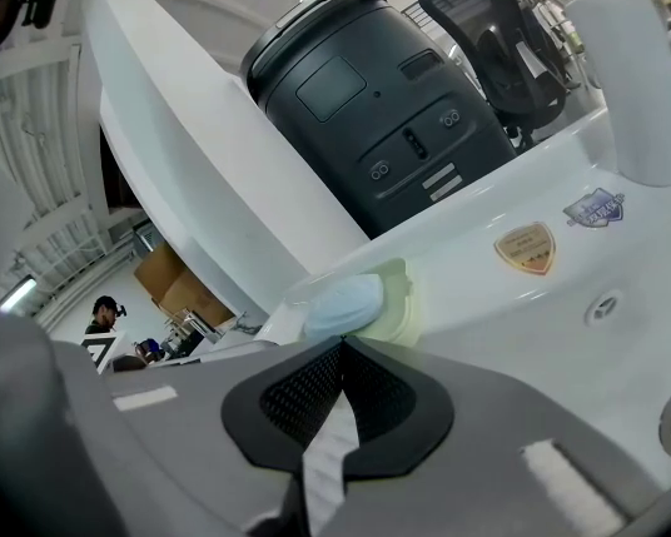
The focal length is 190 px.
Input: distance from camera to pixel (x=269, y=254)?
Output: 29.9cm.
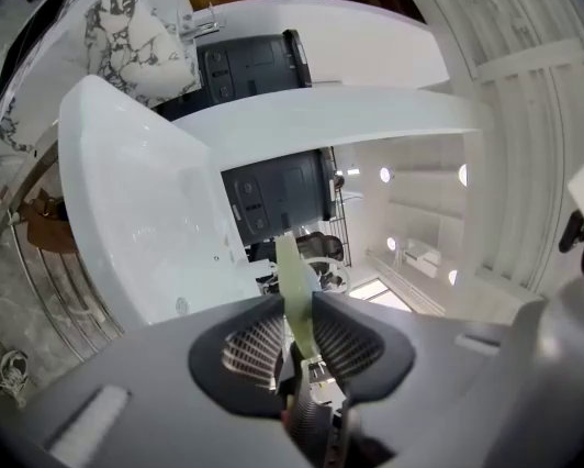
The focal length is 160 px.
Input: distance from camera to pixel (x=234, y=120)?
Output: 46.3cm.
